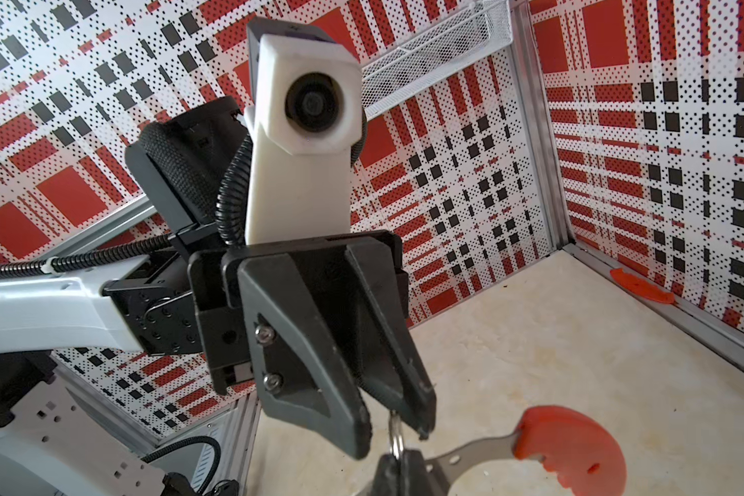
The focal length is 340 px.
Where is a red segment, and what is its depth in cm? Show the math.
Position in the image: (601, 14)
Endpoints: (586, 34), (624, 29)
Size in pixels = √((624 − 586)² + (34 − 29)²) = 38 px
Actual size ≈ 4.9 cm
Depth = focal length × actual size / size in pixels = 340 × 4.9 / 38 = 43.8 cm
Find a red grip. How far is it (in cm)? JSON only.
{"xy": [601, 478], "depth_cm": 13.0}
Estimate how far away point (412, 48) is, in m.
0.531
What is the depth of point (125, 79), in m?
0.502
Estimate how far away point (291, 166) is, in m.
0.139
